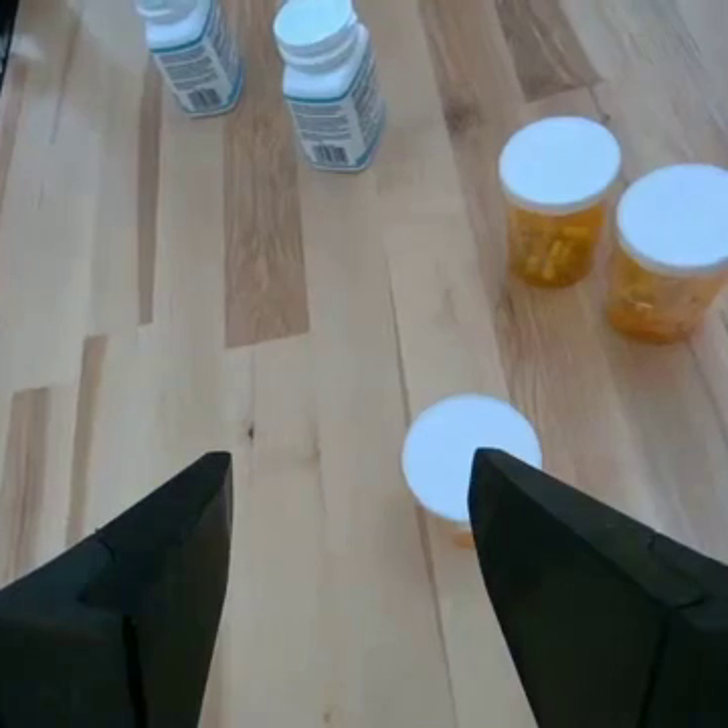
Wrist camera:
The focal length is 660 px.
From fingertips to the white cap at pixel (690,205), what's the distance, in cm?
19.8 centimetres
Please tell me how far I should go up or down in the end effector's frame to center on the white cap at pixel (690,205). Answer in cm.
2.9 centimetres up
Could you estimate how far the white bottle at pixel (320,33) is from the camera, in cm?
30.8 centimetres
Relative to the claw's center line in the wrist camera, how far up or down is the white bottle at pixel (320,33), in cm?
9.5 centimetres up
